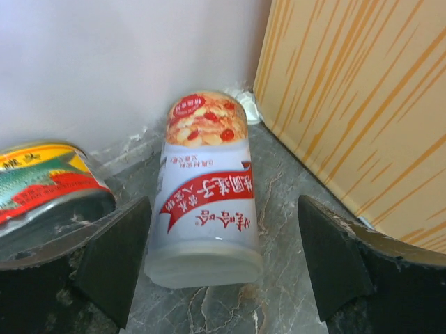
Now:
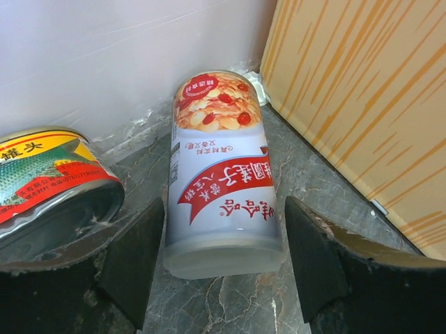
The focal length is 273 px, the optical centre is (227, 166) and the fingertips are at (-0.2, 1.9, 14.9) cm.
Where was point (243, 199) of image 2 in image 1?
[219, 210]
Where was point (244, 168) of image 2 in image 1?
[223, 181]
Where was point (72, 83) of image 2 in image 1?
[70, 101]
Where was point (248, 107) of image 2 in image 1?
[232, 124]
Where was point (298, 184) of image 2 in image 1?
[287, 199]
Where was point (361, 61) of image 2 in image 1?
[341, 82]
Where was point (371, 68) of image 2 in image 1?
[351, 87]
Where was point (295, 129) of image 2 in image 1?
[287, 146]
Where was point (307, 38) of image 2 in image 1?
[293, 61]
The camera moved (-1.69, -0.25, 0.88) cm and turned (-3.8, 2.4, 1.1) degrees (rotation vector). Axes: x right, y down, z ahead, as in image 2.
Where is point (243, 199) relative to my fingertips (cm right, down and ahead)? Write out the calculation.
Same point in image 1: (219, 210)
Lens distortion: small
Without the rotation = (219, 210) rotated by (3.8, -2.4, -1.1) degrees = (208, 192)
Disparity in x = 208 - 243 = -35 px
Pixels from centre = 208 - 227 = -19 px
Depth = (focal length * move right - pixels from centre * move ahead) / disparity = (273 * (-1.69) - (-19) * 0.88) / (-35) = (-461.37 - (-16.72)) / (-35) = -444.65 / (-35) = 12.7 cm
Right of the camera = (x - centre x) * depth / focal length = (243 - 227) * 12.7 / 273 = 0.7 cm
Down from the camera = (y - centre y) * depth / focal length = (199 - 166) * 12.7 / 273 = 1.5 cm
Offset = (right, down, depth) - fingertips = (0.7, 1.5, 12.7) - (-0.2, 1.9, 14.9) = (0.9, -0.4, -2.2) cm
Would closing now pinch that exact spot? no
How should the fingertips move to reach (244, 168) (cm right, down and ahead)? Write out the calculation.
Same point in image 1: (223, 181)
Lens distortion: small
Without the rotation = (223, 181) rotated by (3.8, -2.4, -1.1) degrees = (212, 163)
Disparity in x = 212 - 244 = -32 px
Pixels from centre = 212 - 227 = -15 px
Depth = (focal length * move right - pixels from centre * move ahead) / disparity = (273 * (-1.69) - (-15) * 0.88) / (-32) = (-461.37 - (-13.2)) / (-32) = -448.17 / (-32) = 14.0 cm
Right of the camera = (x - centre x) * depth / focal length = (244 - 227) * 14.0 / 273 = 0.9 cm
Down from the camera = (y - centre y) * depth / focal length = (168 - 166) * 14.0 / 273 = 0.1 cm
Offset = (right, down, depth) - fingertips = (0.9, 0.1, 14.0) - (-0.2, 1.9, 14.9) = (1.1, -1.8, -0.9) cm
Would closing now pinch that exact spot? no
